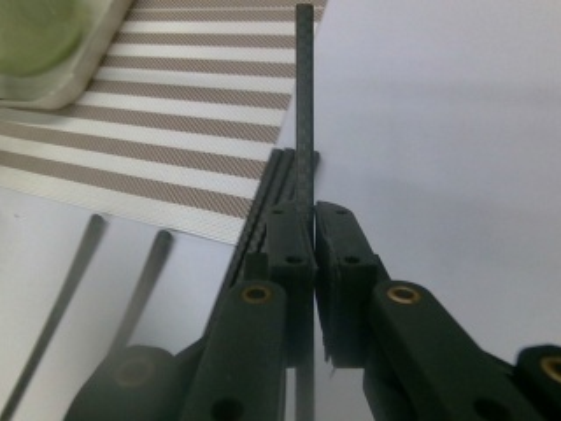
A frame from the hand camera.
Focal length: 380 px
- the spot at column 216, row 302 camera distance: 7.1 inches
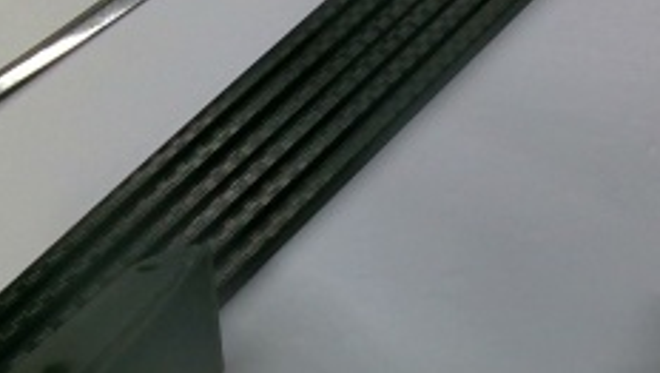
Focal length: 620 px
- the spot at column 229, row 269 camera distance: 4.4 inches
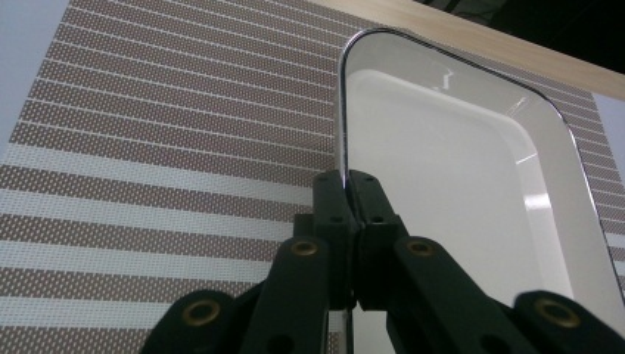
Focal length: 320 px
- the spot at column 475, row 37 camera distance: 12.4 inches
